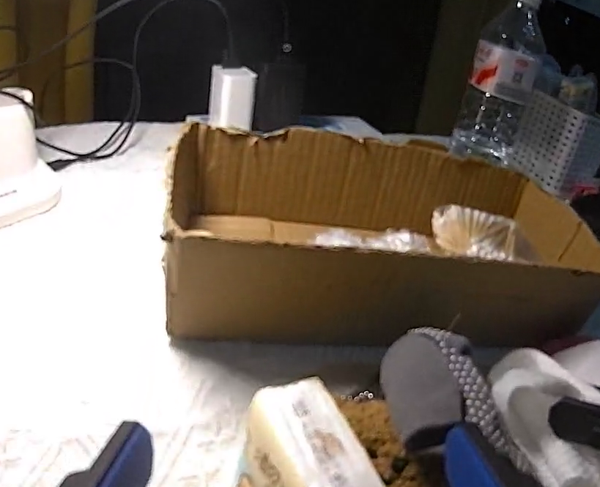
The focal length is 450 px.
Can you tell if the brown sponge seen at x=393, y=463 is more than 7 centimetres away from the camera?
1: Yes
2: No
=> 1: Yes
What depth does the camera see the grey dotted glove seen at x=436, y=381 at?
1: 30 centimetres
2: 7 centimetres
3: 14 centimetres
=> 3: 14 centimetres
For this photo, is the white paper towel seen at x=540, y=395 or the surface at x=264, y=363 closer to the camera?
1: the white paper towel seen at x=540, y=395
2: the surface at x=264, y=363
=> 1: the white paper towel seen at x=540, y=395
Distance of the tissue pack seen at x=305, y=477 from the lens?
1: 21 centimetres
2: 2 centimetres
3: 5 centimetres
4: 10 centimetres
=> 4: 10 centimetres
